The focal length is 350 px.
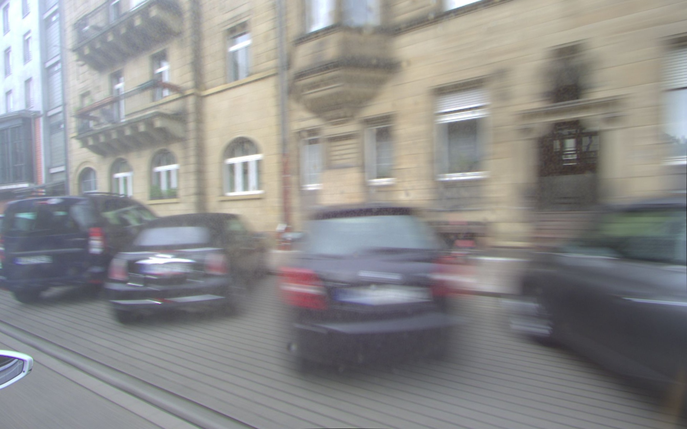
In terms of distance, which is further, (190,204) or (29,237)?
(190,204)

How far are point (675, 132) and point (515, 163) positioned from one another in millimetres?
2660

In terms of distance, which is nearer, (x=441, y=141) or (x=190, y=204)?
(x=441, y=141)

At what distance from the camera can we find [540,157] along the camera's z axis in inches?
382

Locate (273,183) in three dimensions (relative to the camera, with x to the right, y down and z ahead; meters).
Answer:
(-2.23, -1.16, 11.17)

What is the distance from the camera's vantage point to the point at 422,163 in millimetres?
8532

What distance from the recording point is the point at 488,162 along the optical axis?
7.74 m

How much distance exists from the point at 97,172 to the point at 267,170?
10498 mm

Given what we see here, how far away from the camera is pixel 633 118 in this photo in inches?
252

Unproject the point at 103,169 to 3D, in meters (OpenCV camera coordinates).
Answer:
(-11.14, -2.30, 16.30)

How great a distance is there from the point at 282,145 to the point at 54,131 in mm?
18687

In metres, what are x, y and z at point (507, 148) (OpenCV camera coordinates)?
(3.51, -1.51, 7.54)

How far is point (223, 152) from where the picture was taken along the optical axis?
12.5 metres

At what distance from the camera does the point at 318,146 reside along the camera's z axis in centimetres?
1065

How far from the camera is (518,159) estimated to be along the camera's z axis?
7413mm

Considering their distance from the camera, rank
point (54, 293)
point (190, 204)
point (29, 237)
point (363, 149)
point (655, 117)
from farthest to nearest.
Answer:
point (190, 204) > point (363, 149) > point (54, 293) > point (655, 117) > point (29, 237)

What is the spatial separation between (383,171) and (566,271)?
7054mm

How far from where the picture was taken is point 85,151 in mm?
18161

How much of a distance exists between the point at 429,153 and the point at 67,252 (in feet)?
24.3

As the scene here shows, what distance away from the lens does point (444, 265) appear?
9.29 feet

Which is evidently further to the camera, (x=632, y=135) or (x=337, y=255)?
(x=632, y=135)

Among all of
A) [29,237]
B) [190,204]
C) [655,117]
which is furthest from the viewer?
[190,204]

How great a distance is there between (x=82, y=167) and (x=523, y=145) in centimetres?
2070
